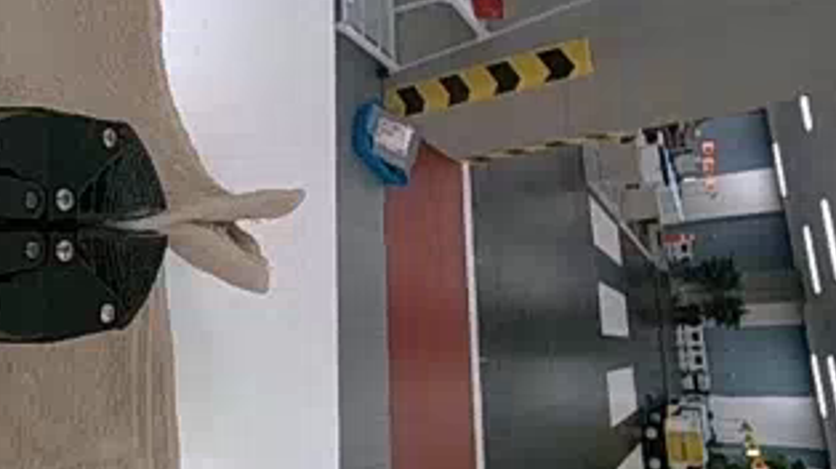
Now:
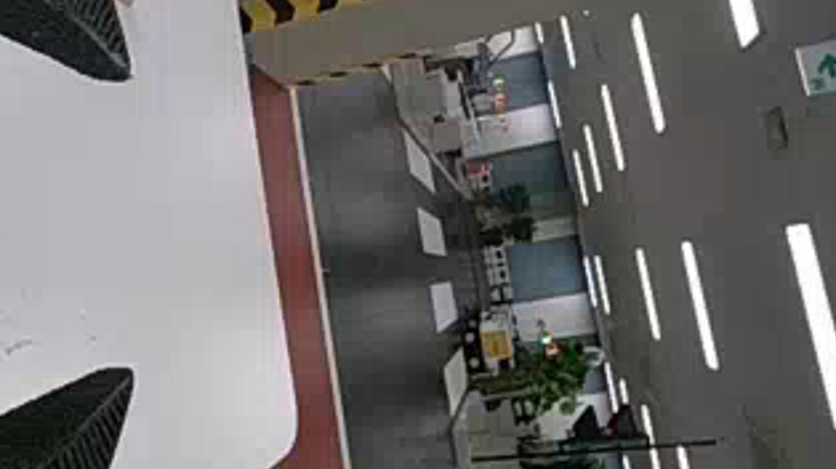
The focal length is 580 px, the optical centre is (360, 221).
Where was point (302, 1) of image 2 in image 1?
[478, 83]
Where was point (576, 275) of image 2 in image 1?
[799, 374]
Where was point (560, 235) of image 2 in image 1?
[778, 323]
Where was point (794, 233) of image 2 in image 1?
out of view
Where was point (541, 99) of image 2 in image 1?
[763, 163]
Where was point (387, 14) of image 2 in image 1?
[574, 96]
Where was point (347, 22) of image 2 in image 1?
[528, 104]
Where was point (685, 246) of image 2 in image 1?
out of view
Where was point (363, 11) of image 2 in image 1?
[547, 94]
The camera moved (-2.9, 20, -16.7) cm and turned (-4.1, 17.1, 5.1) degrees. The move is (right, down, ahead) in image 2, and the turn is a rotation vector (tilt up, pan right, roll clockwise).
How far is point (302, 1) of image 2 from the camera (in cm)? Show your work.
Same point in image 1: (478, 83)
Lens distortion: small
Without the rotation = (478, 83) rotated by (4.1, -17.1, -5.1) degrees = (289, 38)
Shift in y = 38 - 1 = 37 px
Pixels from centre = 38 - 221 = -183 px
Depth = (focal length * move down - pixels from centre * move ahead) / shift = (580 * 20 - (-183) * (-16.7)) / 37 = (11600 - 3056.1) / 37 = 8543.9 / 37 = 230.9 cm
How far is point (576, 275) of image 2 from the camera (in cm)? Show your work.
Same point in image 1: (799, 374)
Lens distortion: small
Without the rotation = (799, 374) rotated by (4.1, -17.1, -5.1) degrees = (576, 284)
Shift in y = 284 - 275 = 9 px, too small to triangulate
Depth by eye ≈ 1110.8 cm
